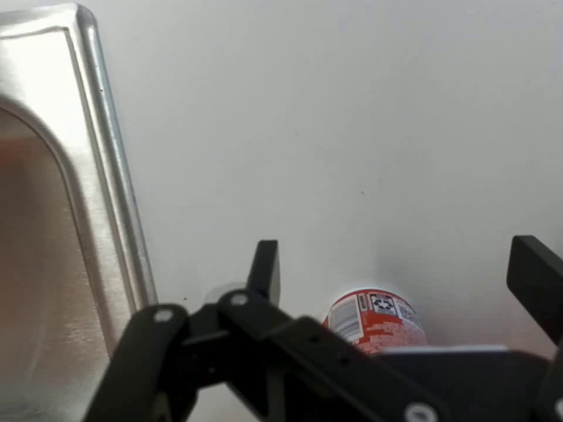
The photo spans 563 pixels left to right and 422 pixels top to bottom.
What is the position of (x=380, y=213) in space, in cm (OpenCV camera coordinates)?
(5.2, 0.1, 22.1)

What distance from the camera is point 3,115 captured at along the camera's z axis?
0.228 metres

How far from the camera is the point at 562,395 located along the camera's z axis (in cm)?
6.9

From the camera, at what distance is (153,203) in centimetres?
23.3

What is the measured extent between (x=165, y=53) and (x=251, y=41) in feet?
0.140

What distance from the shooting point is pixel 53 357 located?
270 millimetres

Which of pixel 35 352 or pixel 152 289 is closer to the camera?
pixel 152 289

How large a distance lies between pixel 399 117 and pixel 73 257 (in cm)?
19.2

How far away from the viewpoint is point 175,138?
0.222 metres

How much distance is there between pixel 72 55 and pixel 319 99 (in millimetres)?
120

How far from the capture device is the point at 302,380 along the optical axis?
0.085 metres

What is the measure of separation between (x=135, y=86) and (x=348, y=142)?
0.109m

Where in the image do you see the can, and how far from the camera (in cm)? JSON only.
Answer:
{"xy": [377, 319], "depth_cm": 20.8}

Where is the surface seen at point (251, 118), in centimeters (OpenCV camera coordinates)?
(-1.5, -4.6, 21.5)

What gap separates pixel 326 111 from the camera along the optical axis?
0.210 m

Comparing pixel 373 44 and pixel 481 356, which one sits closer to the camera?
pixel 481 356

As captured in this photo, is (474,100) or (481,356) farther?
(474,100)

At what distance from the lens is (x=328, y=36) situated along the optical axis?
7.86 inches
